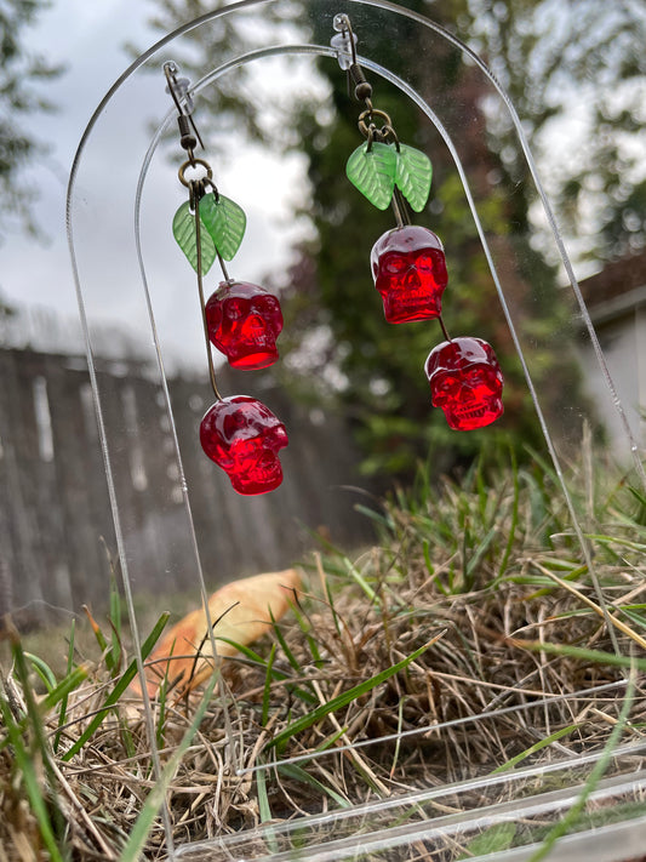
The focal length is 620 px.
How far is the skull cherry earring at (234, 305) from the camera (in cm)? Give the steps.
Endpoints: (177, 68), (235, 491)
Actual span ≈ 6.3 cm
Apparent span = √((235 - 177)² + (491 - 68)²) = 427 px
Distance from the camera = focal length · actual span / apparent span = 620 · 6.3 / 427 = 9.1 cm
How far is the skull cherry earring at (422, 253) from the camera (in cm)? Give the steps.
Endpoints: (333, 18), (472, 431)
Actual span ≈ 6.6 cm
Apparent span = √((472 - 333)² + (431 - 18)²) = 436 px
Distance from the camera = focal length · actual span / apparent span = 620 · 6.6 / 436 = 9.4 cm
